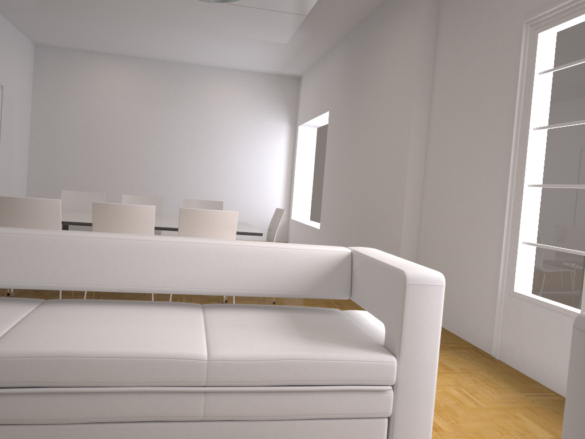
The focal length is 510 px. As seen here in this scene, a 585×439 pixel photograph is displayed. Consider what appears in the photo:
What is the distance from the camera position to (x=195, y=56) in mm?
9579

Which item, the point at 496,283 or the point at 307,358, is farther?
the point at 496,283

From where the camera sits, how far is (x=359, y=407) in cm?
199

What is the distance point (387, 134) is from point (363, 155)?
0.76 m

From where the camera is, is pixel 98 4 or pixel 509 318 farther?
pixel 98 4

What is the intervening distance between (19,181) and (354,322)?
28.6ft

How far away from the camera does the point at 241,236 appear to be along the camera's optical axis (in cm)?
1062

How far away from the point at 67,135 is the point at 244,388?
922cm

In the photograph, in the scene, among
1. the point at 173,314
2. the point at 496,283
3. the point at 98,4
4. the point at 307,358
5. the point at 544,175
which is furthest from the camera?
the point at 98,4

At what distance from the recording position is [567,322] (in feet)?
10.3

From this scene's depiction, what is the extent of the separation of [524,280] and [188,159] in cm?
784

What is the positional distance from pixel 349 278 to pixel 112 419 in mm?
1296

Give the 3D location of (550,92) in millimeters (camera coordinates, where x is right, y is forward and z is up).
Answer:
(1776, 3487, 802)

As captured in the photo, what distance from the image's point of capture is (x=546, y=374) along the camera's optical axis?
3272 millimetres

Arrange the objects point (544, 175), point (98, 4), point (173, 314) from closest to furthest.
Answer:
point (173, 314) → point (544, 175) → point (98, 4)

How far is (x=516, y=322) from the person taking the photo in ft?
11.8

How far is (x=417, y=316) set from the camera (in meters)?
2.02

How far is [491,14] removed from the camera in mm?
4166

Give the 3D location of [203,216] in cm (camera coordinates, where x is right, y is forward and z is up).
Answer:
(-72, 408, -6)

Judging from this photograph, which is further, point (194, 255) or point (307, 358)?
point (194, 255)

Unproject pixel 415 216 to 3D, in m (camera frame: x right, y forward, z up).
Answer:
(1.26, 5.17, -0.08)

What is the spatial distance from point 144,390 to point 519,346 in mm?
2759

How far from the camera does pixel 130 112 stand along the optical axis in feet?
32.9
